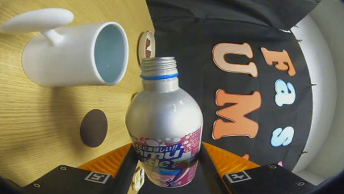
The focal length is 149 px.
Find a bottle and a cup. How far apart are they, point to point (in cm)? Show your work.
Bottle: at (164, 123), depth ≈ 10.1 cm
Cup: at (76, 55), depth ≈ 10.0 cm
Difference in the image plane ≈ 9.1 cm
Depth difference = 10.1 − 10.0 = 0.1 cm
Distance = √(difference in the image plane² + depth difference²) = √(9.1² + 0.1²) = 9.1 cm
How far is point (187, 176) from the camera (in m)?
0.132
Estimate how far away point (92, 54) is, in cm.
10.3
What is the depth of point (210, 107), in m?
0.818
